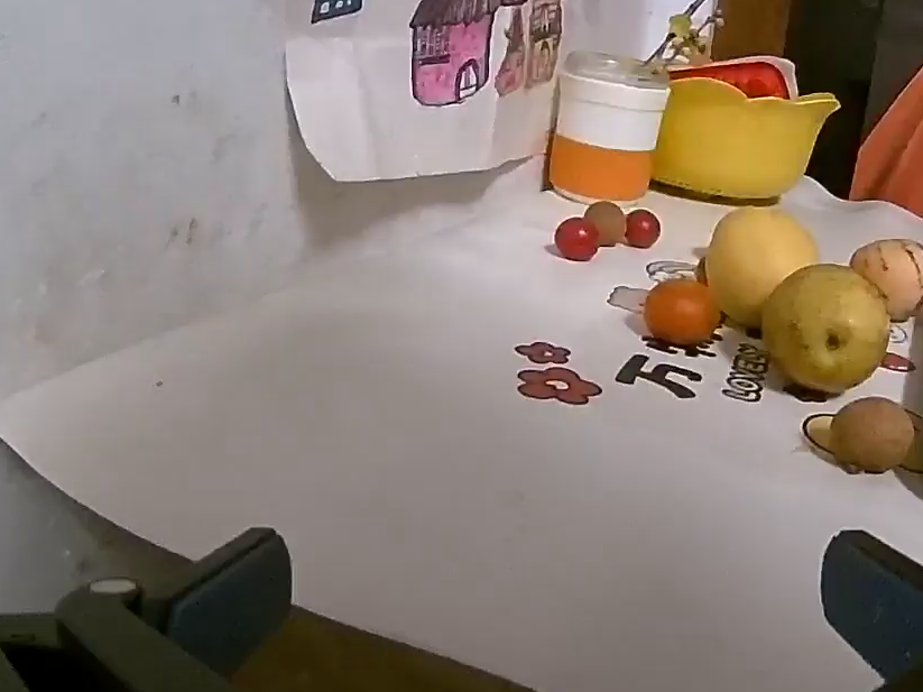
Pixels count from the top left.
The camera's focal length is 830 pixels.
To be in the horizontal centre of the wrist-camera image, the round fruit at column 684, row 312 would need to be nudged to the left.
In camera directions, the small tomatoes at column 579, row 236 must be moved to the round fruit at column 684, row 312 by 4.3 cm right, 4.6 cm down and 10.6 cm back.
